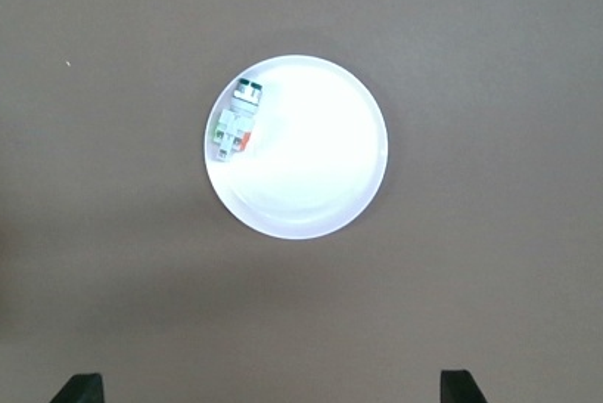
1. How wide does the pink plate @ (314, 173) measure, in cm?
18.4 cm
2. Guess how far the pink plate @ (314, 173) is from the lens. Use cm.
58.9 cm
